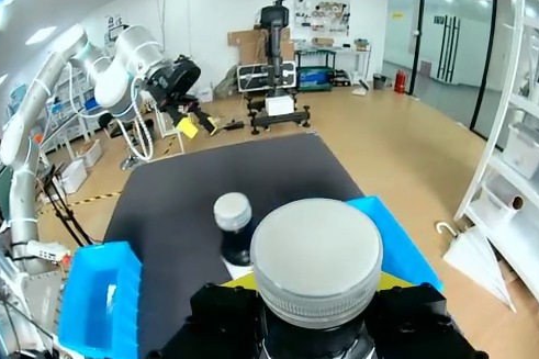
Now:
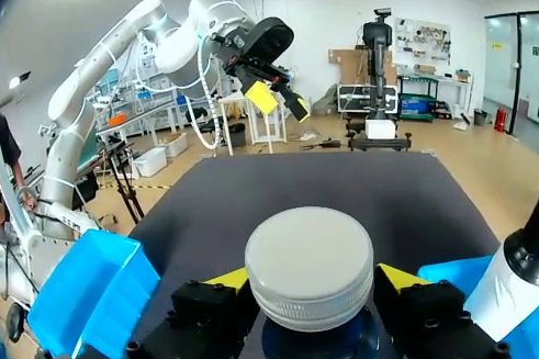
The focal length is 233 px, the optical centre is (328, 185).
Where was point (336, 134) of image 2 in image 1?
[239, 114]
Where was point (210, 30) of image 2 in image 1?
[139, 71]
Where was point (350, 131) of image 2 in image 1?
[252, 110]
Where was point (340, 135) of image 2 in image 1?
[243, 115]
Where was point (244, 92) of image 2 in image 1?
[176, 125]
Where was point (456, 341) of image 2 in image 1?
on the gripper
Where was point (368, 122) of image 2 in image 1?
[267, 100]
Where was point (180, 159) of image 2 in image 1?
[99, 168]
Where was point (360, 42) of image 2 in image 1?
[258, 23]
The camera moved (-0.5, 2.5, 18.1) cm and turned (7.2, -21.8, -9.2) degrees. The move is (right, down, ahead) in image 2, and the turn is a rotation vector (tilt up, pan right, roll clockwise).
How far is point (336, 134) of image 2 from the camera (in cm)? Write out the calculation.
Match in image 1: (239, 114)
Lens distortion: too large to triangulate
Depth ≈ 306.2 cm
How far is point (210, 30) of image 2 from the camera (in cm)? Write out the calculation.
Match in image 1: (139, 71)
Lens distortion: too large to triangulate
Depth ≈ 29.7 cm
